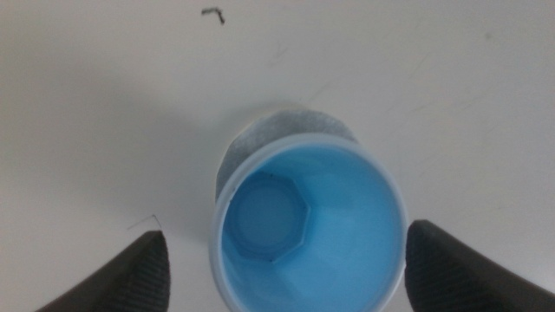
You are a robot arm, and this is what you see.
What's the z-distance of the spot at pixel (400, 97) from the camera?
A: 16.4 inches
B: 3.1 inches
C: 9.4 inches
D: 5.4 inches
C
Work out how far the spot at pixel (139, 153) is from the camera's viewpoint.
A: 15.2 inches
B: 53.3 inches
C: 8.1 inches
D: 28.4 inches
C
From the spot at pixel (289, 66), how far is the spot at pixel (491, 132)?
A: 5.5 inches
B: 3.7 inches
A
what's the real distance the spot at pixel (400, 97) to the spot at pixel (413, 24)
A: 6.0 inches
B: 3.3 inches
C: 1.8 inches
C
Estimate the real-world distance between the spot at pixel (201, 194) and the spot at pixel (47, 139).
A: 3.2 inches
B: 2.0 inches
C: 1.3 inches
A
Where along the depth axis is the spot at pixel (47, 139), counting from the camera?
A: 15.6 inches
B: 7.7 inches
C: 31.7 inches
B
